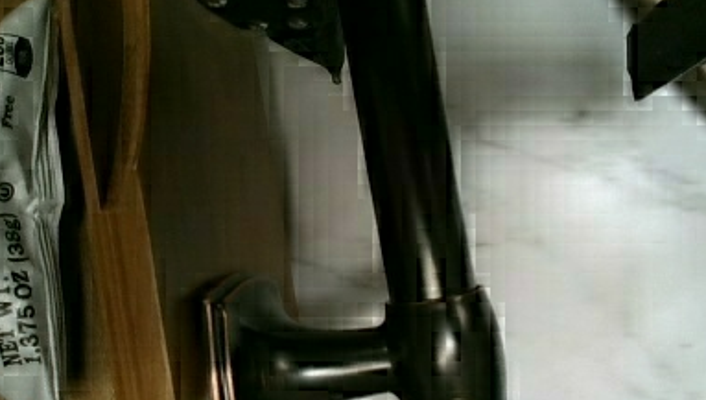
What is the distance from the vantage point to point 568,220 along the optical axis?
20.6cm

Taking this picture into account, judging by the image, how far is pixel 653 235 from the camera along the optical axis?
0.201m

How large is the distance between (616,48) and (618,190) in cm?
5.2

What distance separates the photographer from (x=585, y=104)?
20.5 centimetres

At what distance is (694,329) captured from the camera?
0.199 metres

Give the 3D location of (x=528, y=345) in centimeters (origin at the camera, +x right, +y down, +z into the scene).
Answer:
(6.4, 5.3, 20.8)

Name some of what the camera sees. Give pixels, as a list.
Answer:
- white snack packet [17, 218]
- drawer [214, 163]
- bar [408, 179]

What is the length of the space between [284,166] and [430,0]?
0.277ft

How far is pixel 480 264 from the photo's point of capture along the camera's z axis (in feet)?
0.692

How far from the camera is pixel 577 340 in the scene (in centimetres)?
20.5

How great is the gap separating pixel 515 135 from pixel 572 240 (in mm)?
44

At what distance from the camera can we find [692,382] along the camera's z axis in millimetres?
199

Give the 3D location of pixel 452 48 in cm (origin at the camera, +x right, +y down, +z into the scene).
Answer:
(3.8, -5.7, 21.3)

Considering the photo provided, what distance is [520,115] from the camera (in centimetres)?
20.9

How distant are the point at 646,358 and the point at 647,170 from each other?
0.067 m
